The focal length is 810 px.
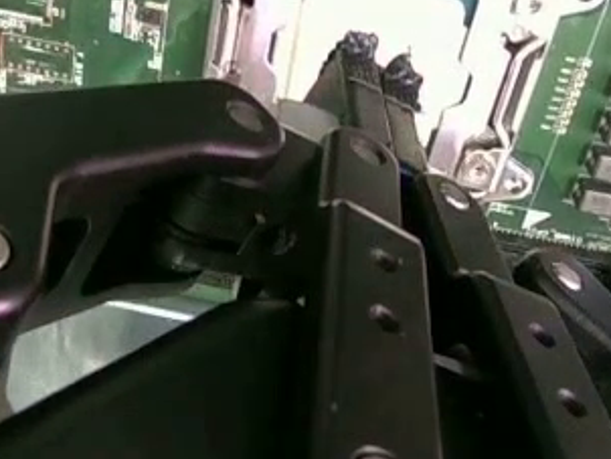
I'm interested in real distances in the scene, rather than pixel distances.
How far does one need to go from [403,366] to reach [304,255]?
0.96 inches

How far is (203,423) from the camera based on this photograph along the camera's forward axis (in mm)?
72

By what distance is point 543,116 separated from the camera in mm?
210

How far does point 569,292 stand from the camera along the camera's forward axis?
0.115 metres

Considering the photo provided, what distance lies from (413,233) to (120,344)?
0.145 metres

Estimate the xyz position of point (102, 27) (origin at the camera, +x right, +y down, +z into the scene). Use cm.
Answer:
(-5.4, -5.3, 20.7)

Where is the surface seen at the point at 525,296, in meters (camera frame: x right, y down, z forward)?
(0.027, 0.008, 0.101)

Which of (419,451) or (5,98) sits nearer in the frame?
(419,451)

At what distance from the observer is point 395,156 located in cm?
12.9

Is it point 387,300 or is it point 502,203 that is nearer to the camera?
point 387,300

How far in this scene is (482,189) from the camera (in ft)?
0.719

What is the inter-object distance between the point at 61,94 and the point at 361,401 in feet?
0.172

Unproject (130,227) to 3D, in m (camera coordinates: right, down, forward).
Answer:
(-0.023, 0.000, 0.106)

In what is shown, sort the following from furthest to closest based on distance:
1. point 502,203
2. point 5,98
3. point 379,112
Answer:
point 502,203 → point 379,112 → point 5,98

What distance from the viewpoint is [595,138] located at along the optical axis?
0.212 meters

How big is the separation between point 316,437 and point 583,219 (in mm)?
179

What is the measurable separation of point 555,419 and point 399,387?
17 mm

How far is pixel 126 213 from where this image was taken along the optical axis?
104 mm

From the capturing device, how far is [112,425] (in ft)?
0.223

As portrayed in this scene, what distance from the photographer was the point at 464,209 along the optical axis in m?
0.123

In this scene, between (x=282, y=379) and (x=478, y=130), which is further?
(x=478, y=130)

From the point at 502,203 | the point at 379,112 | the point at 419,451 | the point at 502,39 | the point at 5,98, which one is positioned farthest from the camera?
the point at 502,203

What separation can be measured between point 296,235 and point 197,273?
0.053 ft
